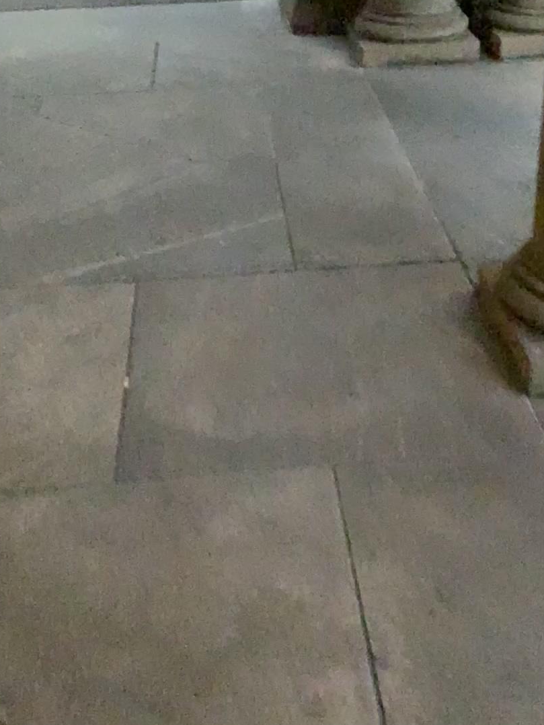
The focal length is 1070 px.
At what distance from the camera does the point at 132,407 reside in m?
2.63

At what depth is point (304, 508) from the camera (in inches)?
89.7

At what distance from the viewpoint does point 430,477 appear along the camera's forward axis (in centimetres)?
235

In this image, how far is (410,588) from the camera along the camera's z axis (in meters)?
2.05

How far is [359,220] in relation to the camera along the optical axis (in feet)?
11.7

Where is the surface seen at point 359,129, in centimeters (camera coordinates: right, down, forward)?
(36, -94, 431)

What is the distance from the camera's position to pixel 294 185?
3834 millimetres

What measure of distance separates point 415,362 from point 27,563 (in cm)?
112

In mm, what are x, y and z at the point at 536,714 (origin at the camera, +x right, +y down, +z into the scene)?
(438, 583, 1781)

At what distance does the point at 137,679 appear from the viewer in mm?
1891

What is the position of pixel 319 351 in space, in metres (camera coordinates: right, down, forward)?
(0.13, -0.03, 2.83)

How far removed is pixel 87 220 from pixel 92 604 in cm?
185

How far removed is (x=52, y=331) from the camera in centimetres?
297

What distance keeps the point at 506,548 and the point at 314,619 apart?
0.43 meters

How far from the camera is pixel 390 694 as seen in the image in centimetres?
183
